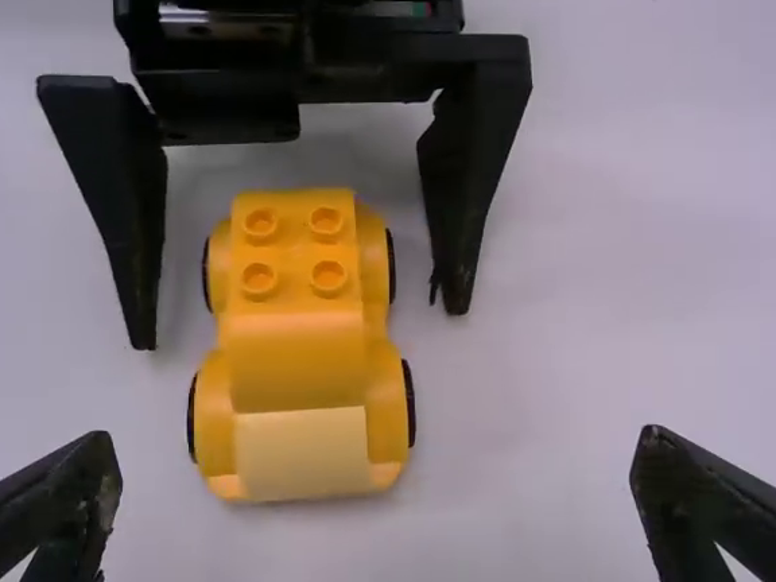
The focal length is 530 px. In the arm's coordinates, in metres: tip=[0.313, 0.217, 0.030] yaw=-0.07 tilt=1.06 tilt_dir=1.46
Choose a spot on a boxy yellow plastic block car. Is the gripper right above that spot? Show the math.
Boxy yellow plastic block car: pixel (301, 414)
Going straight down, the gripper lands at: (363, 522)
Offset right in the picture ~ -0.017 m
Offset up in the picture ~ 0.019 m
Picture right, in the arm's axes = (cos(yaw), sin(yaw)) = (cos(-0.07), sin(-0.07)) = (0.998, -0.070)
Picture up, in the arm's axes = (-sin(yaw), cos(yaw)) = (0.070, 0.998)
Move = offset right * picture right + offset up * picture up = -0.017 * (0.998, -0.070) + 0.019 * (0.070, 0.998) = (-0.016, 0.020) m
Target = tip + move = (0.313, 0.217) + (-0.016, 0.020) = (0.297, 0.237) m
Distance to move = sqrt((-0.016)**2 + 0.020**2) = 0.026 m
Lined up (within 0.02 m)? 0.026 >= 0.02, so no
